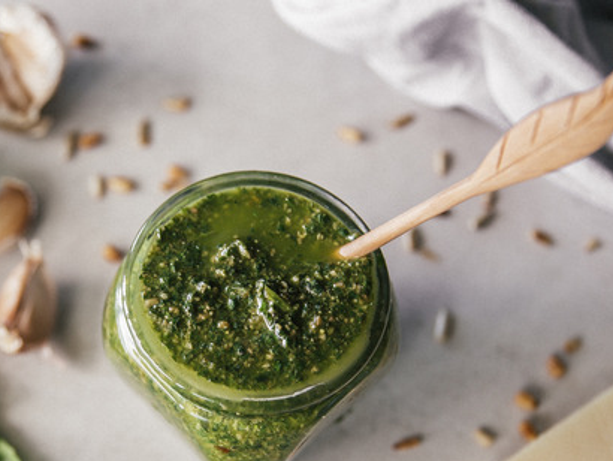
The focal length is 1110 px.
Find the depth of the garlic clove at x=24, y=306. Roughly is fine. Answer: ~14 in
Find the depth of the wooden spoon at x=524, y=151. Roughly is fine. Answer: ~10 in
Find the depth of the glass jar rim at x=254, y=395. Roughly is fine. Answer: ~11 in
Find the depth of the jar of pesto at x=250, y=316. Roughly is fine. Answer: ~11 in
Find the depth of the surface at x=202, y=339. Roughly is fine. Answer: ~11 in
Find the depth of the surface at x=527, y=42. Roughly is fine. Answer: ~14 in
